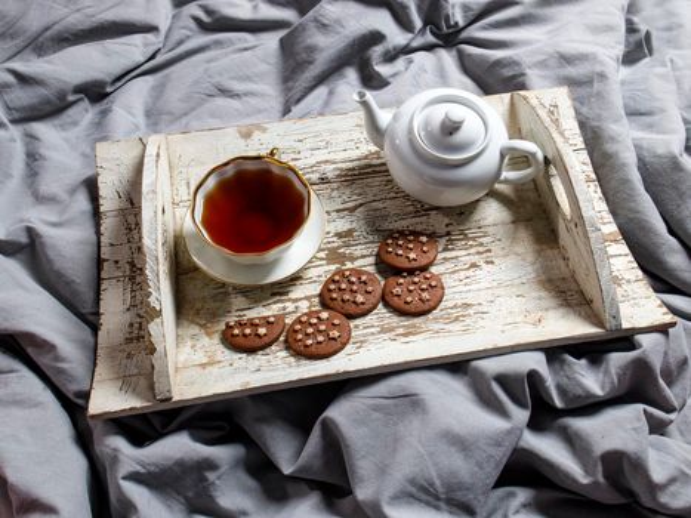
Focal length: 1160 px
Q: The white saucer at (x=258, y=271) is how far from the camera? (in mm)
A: 1037
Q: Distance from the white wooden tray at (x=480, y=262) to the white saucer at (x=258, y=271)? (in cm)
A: 20.2
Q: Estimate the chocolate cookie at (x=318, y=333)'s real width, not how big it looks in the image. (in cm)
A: 5.6
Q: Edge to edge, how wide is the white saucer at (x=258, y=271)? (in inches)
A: 4.4
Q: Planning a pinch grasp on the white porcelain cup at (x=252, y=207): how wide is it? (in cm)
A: 9.8
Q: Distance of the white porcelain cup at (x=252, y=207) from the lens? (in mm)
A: 1054
